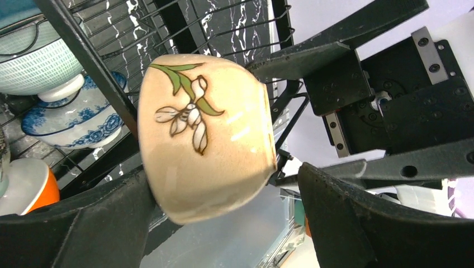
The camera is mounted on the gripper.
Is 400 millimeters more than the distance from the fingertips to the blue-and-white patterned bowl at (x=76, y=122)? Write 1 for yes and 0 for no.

1

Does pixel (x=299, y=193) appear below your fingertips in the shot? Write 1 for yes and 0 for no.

1

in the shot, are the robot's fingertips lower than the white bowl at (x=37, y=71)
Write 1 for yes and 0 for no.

1

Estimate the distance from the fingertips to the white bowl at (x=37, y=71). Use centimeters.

19.5

